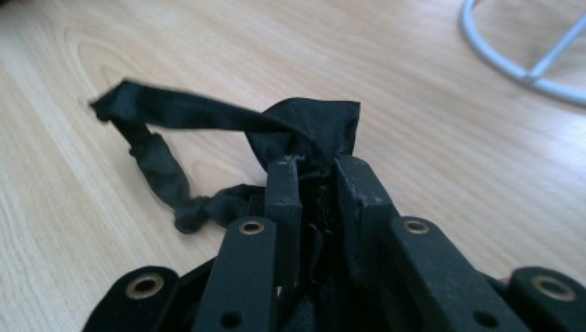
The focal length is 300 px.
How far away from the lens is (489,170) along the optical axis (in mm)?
132

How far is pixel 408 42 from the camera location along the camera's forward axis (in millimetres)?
184

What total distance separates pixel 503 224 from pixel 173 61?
0.198m

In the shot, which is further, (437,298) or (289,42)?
(289,42)

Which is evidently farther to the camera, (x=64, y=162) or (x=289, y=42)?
(x=289, y=42)

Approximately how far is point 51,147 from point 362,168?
0.165 metres

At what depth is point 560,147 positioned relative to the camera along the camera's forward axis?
0.136 m

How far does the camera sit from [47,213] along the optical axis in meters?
0.137

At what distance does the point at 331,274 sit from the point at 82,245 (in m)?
0.109

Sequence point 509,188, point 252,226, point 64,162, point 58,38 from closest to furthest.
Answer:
point 252,226
point 509,188
point 64,162
point 58,38

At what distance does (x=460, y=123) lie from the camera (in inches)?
5.80

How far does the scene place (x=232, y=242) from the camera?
64mm

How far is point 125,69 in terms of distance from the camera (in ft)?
0.625

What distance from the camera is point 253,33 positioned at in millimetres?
201

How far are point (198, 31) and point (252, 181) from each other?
13.4 cm

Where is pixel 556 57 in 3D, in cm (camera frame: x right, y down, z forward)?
(13.4, -5.5, 15.1)

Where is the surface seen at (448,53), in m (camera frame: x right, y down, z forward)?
(0.092, -0.066, 0.175)
